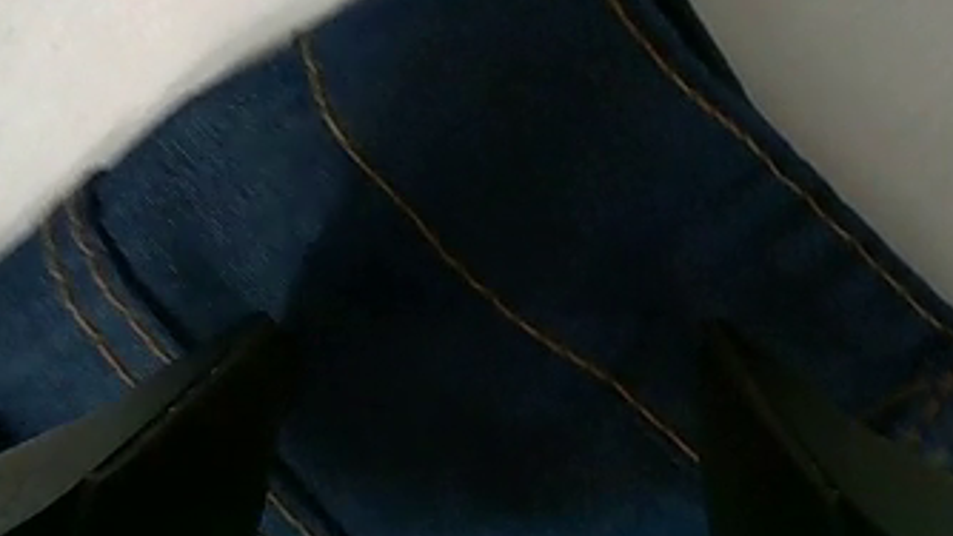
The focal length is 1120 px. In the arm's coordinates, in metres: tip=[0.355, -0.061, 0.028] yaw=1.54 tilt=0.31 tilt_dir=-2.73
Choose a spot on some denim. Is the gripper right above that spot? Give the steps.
Denim: at (495, 189)
Where the gripper would land: (490, 314)
Offset right in the image: about 0.000 m
Offset up in the image: about 0.020 m
Image right, in the arm's axes = (cos(yaw), sin(yaw)) = (cos(1.54), sin(1.54)) = (0.031, 1.000)
Image up, in the arm's axes = (-sin(yaw), cos(yaw)) = (-1.000, 0.031)
Move = offset right * image right + offset up * image up = 0.000 * (0.031, 1.000) + 0.020 * (-1.000, 0.031) = (-0.020, 0.001) m
Goal = tip + move = (0.355, -0.061) + (-0.020, 0.001) = (0.335, -0.060) m
Length of the move = sqrt((-0.020)^2 + 0.001^2) = 0.02002 m
Lined up (within 0.02 m)? 0.02002 >= 0.02, so no
